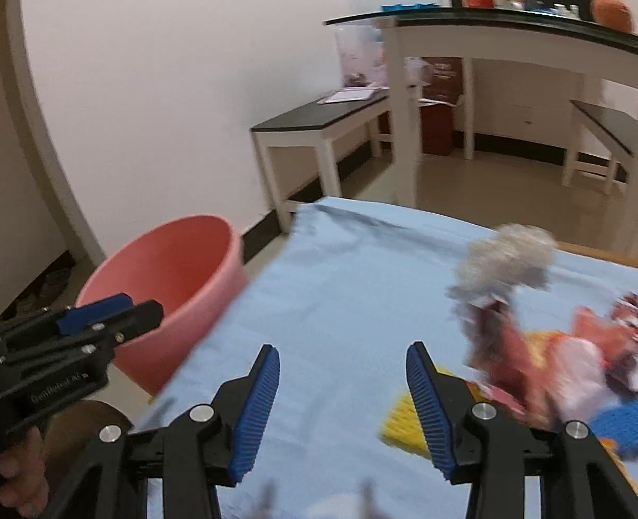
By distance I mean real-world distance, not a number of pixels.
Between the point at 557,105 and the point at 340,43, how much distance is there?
3.944ft

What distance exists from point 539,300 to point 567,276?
1.79 inches

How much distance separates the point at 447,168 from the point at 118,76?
1.514 m

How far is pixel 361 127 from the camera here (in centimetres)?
168.9

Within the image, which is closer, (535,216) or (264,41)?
(264,41)

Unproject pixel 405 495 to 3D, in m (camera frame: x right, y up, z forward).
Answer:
(0.047, -0.135, 0.144)

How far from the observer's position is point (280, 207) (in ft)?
4.125

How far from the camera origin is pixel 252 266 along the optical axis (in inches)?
46.54

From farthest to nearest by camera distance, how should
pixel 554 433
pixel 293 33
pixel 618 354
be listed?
1. pixel 293 33
2. pixel 618 354
3. pixel 554 433

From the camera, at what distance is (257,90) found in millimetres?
1049

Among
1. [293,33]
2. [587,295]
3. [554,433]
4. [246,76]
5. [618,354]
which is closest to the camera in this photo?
[554,433]

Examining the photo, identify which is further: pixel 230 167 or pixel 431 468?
pixel 230 167

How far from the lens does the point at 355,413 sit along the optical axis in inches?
7.74

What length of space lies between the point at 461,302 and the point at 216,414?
231 mm

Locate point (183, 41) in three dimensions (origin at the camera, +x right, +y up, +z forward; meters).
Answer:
(-0.418, 0.647, 0.745)

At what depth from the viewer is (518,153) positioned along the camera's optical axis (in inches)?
60.67

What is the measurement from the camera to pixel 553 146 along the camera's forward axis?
1401mm

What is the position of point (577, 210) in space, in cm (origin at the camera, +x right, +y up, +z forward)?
(113.9, 23.1, 109.2)

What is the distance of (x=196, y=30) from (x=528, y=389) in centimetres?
111.2

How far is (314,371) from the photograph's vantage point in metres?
0.230

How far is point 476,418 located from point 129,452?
0.295 feet

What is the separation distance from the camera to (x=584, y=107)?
89.9 cm

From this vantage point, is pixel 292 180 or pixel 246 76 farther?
pixel 292 180
